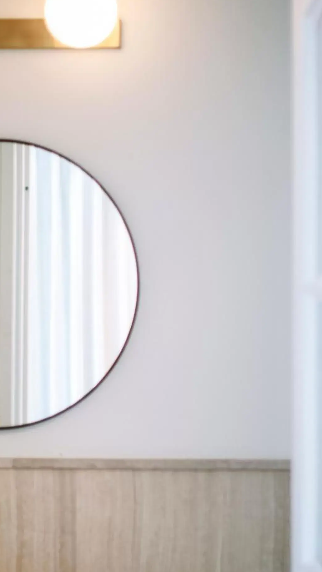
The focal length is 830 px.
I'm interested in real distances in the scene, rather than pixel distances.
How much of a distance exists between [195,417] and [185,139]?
75 cm

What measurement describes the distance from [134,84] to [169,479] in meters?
1.07

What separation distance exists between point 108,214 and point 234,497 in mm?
826

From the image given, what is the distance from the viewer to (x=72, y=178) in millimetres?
2246

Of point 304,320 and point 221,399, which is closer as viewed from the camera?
point 304,320

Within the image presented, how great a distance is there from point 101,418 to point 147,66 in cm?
96

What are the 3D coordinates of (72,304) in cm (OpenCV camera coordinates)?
(-24, 5, 222)

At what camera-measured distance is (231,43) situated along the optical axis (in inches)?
89.5

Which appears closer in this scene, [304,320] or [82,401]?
[304,320]

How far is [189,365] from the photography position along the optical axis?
2214 mm

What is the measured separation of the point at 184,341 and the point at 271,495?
1.53 feet

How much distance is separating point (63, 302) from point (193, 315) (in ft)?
1.16

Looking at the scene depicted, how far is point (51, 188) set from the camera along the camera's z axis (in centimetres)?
225

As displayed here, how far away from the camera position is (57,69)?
229 centimetres

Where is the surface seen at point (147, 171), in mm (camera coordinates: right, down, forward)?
(-36, -311, 2259)

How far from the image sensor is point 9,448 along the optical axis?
87.4 inches

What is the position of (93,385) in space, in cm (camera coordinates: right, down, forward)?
(-18, 26, 219)

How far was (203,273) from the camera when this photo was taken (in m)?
2.23

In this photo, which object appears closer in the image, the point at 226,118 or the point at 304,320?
the point at 304,320

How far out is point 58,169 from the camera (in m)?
2.25

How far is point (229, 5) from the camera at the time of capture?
228cm
